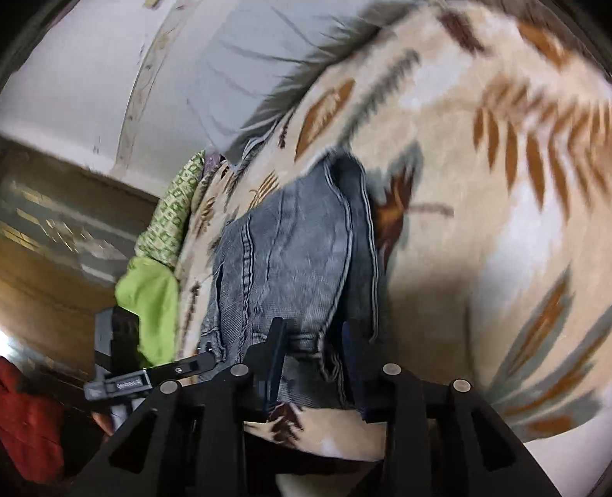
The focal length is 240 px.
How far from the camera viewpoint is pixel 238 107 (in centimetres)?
47.8

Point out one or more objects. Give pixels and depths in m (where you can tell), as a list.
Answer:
- red cloth (23, 419)
- pants (290, 263): 0.163 m
- green patterned pillow (170, 206): 0.760 m

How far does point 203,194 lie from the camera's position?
2.572ft

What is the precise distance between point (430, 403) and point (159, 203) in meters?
1.005

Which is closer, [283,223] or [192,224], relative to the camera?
[283,223]

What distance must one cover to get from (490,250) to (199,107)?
722 millimetres

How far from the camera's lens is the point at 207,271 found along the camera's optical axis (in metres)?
0.493

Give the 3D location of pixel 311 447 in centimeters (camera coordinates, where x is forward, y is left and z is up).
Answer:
(15.6, -0.4, -17.6)

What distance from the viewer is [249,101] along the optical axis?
459mm

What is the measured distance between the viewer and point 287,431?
18.1 centimetres

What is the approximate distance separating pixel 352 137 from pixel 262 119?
1.067 feet

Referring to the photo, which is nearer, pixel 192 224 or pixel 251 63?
pixel 251 63

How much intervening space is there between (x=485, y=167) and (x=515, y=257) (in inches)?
2.58

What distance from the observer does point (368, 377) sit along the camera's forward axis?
7.1cm

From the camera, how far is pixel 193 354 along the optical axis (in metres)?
0.398

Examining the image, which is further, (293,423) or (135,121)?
(135,121)

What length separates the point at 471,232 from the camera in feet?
0.386

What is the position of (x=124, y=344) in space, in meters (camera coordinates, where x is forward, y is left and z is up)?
(0.199, 0.210, -0.106)
